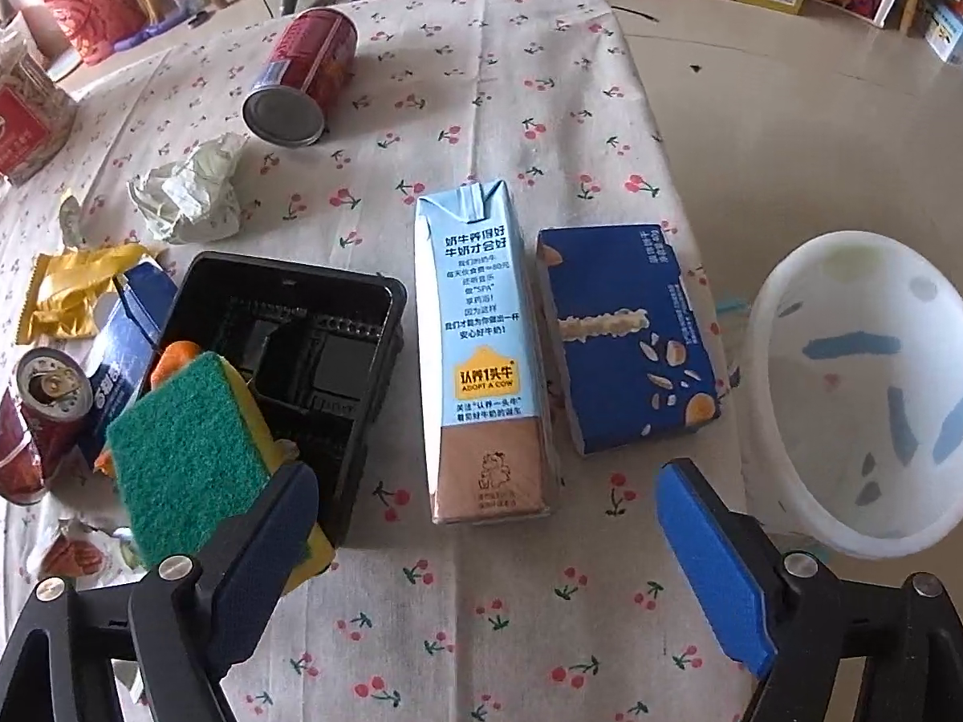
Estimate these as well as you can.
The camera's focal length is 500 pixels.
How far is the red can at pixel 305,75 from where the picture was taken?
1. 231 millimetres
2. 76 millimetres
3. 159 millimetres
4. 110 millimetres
1. 231 millimetres

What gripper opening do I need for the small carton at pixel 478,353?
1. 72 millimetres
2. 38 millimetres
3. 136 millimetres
2. 38 millimetres

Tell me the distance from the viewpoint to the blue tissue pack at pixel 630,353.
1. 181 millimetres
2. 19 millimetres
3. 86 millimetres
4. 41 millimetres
1. 181 millimetres

